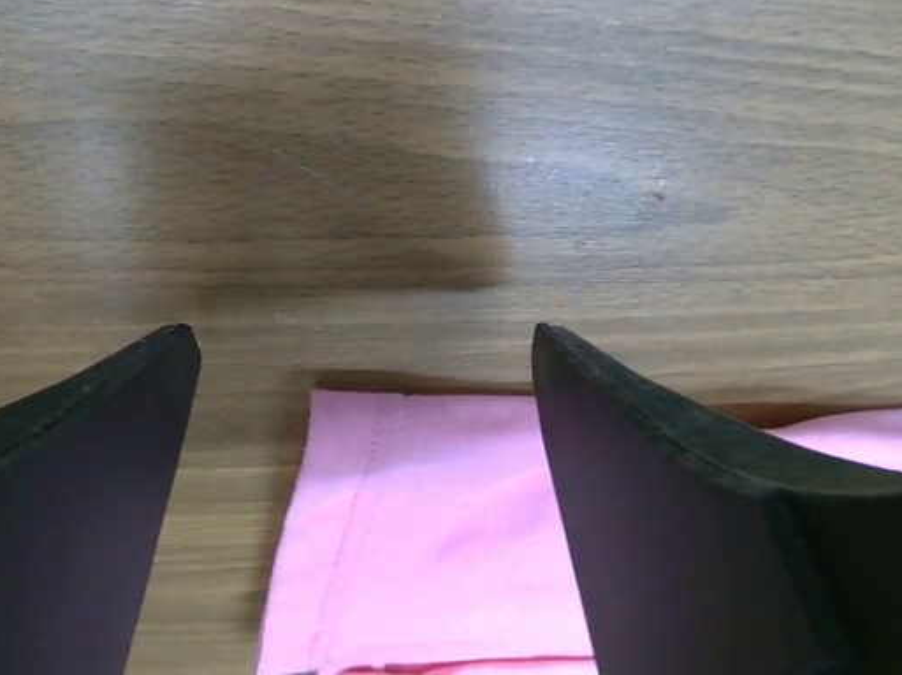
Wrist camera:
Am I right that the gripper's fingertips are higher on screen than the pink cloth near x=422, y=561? Yes.
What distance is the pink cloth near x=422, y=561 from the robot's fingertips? The gap is 0.091 m.
